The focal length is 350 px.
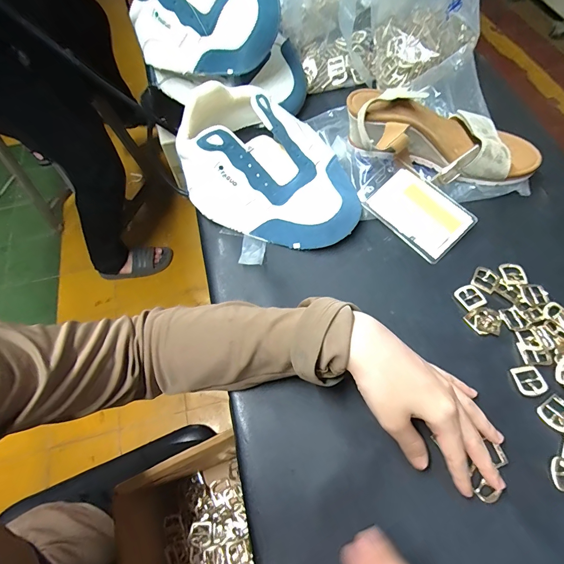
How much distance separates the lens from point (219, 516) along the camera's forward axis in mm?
430

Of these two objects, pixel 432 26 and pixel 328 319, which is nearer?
pixel 328 319

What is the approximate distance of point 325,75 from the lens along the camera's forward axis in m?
0.528

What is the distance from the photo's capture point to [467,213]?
0.403 m

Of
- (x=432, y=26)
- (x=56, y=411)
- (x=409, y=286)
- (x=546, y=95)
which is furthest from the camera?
(x=546, y=95)

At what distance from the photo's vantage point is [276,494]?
0.297 m

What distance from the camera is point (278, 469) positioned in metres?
0.306

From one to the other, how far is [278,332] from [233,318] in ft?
0.164

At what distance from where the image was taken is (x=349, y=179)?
16.92 inches

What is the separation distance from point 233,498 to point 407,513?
24.6cm

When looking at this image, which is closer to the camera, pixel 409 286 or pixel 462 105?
pixel 409 286

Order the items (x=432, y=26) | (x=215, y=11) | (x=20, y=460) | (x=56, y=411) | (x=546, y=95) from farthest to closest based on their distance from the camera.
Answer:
1. (x=546, y=95)
2. (x=20, y=460)
3. (x=432, y=26)
4. (x=215, y=11)
5. (x=56, y=411)

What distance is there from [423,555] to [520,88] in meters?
1.998

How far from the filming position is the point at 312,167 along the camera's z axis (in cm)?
41.9

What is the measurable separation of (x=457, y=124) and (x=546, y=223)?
0.549 feet

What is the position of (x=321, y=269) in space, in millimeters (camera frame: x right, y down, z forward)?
(45, -14, 396)

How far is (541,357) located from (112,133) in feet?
4.891

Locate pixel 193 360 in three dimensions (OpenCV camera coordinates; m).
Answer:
(-0.080, 0.071, 0.312)

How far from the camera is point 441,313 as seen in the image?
1.199 feet

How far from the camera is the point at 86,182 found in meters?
0.882

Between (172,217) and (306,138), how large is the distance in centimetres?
84.4

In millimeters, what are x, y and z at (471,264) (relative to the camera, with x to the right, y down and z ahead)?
(211, -19, 383)

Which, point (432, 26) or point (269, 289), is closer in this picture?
point (269, 289)
